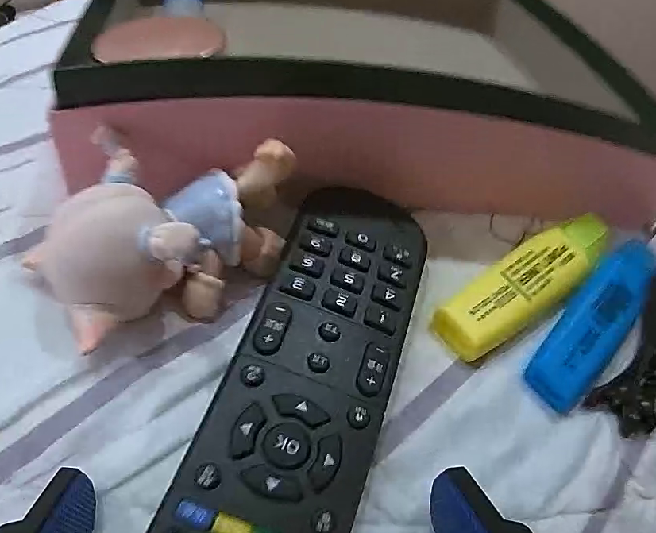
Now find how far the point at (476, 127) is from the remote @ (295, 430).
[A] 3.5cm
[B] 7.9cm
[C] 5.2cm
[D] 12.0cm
D
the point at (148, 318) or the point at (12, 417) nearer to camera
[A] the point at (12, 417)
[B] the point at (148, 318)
A
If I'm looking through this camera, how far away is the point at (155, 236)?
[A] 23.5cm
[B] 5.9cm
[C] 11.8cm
C
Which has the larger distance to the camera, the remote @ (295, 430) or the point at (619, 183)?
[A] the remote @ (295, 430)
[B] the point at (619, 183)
B
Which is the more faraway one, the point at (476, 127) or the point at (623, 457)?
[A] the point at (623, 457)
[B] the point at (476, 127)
B
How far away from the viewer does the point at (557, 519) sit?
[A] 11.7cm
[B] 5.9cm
A
